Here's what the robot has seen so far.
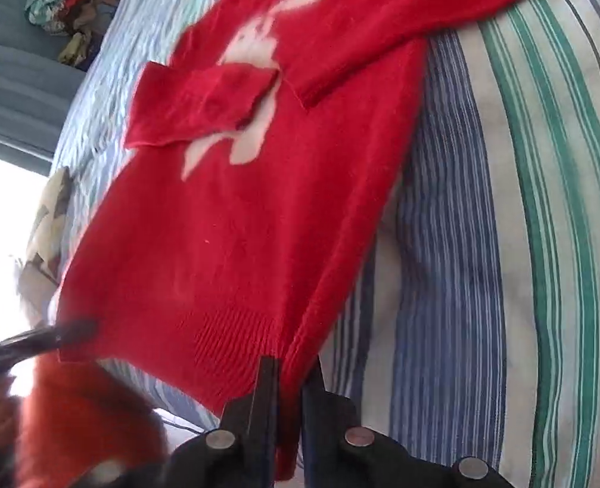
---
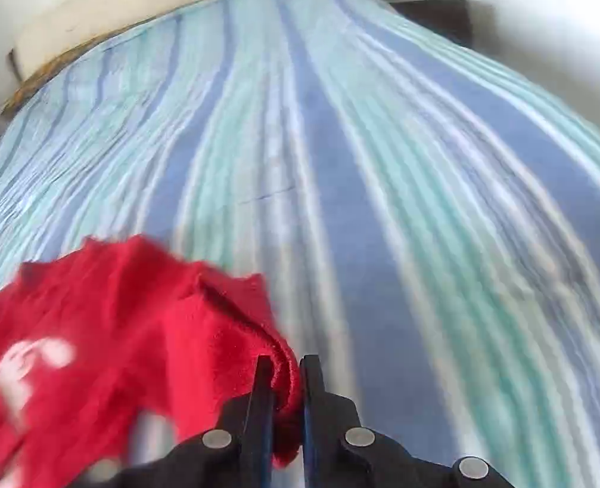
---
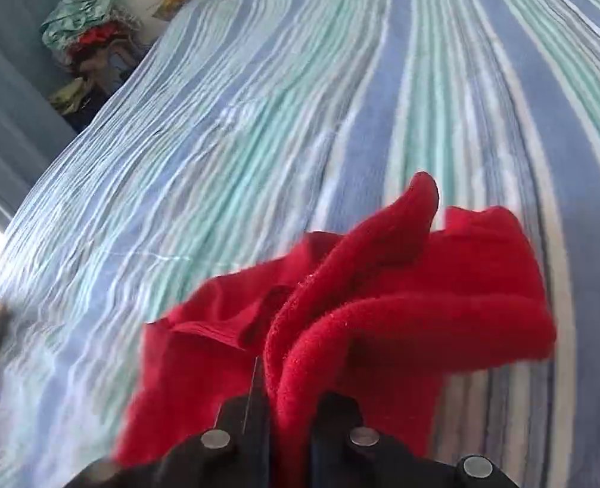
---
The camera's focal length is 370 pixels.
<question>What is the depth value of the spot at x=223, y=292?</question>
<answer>roughly 12.4 in</answer>
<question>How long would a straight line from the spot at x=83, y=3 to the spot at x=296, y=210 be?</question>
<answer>roughly 81.8 in</answer>
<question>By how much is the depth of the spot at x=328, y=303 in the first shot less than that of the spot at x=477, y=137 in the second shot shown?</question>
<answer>8.4 in</answer>
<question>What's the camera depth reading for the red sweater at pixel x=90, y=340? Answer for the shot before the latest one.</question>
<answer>roughly 11.5 in</answer>
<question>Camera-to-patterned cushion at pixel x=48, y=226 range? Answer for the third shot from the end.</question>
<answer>roughly 26.4 in</answer>
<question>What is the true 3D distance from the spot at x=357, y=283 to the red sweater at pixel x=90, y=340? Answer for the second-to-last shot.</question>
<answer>roughly 9.7 in</answer>
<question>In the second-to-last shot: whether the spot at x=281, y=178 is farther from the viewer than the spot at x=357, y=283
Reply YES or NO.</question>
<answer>YES</answer>
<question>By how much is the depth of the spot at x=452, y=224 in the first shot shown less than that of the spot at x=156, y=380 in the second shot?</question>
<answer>3.9 in</answer>
